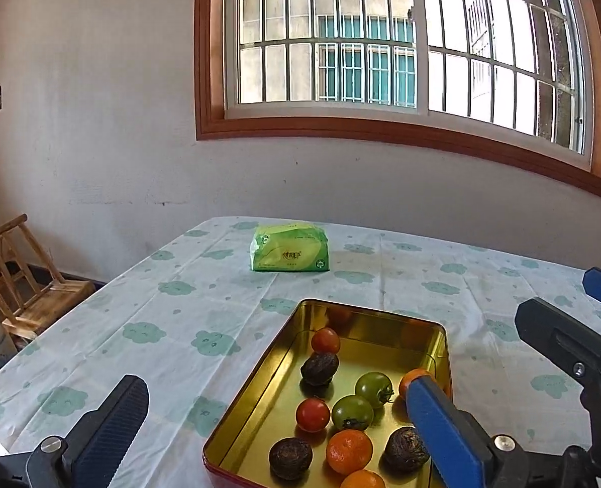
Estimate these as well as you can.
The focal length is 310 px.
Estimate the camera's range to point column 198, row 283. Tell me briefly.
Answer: 49.5 centimetres.
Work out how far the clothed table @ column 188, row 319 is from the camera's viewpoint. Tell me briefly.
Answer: Estimated at 39.7 centimetres.
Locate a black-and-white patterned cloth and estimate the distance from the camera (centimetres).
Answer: I don't see any black-and-white patterned cloth in this image.
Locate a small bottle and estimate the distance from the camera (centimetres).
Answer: This photo doesn't show any small bottle.
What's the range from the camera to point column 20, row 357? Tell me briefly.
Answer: 27.7 centimetres, roughly.
